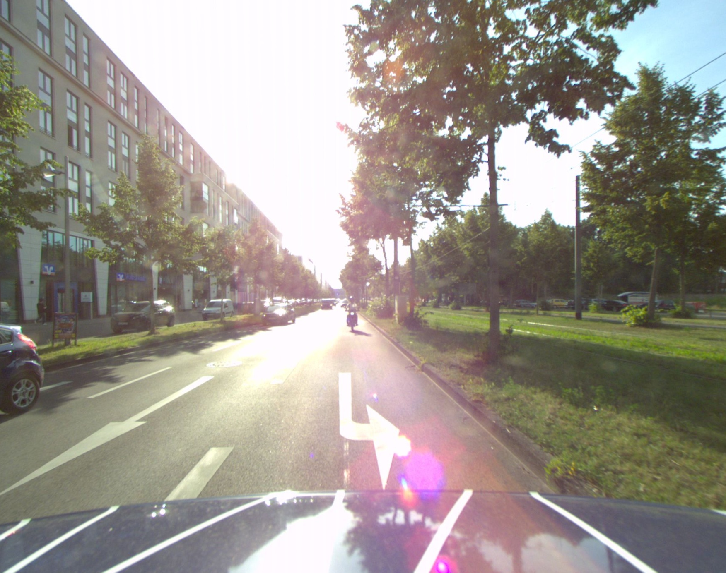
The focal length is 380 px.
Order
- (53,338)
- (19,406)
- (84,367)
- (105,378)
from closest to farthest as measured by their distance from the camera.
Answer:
(19,406) < (105,378) < (84,367) < (53,338)

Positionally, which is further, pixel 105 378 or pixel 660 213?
pixel 660 213

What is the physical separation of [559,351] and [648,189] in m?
10.1

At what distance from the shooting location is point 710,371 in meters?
8.02

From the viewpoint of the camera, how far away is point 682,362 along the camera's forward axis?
30.7 feet

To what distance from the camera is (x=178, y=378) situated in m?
8.33

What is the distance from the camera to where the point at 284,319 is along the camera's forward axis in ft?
84.0

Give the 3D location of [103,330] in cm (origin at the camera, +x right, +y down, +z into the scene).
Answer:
(-1546, 264, 2142)

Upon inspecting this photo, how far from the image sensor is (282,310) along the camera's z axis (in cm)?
2684

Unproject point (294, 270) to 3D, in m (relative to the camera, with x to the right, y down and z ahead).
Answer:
(-10.44, -2.36, 56.42)

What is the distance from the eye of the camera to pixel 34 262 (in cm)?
2531

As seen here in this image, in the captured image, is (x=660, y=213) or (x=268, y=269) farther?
(x=268, y=269)

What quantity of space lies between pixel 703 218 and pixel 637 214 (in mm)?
15249

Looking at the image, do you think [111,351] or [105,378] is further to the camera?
[111,351]

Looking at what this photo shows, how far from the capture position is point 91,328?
22.6 m

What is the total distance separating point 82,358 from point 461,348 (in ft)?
36.4

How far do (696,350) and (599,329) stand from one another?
8.08 meters

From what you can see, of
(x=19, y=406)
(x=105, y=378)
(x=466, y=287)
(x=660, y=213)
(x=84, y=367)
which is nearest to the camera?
(x=19, y=406)

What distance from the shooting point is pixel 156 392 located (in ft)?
23.1

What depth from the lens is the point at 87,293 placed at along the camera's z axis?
29.8 meters

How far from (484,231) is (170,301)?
41355 mm

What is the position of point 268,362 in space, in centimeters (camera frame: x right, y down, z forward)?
(-264, 210, 1023)

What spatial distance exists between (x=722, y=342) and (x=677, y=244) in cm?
2104
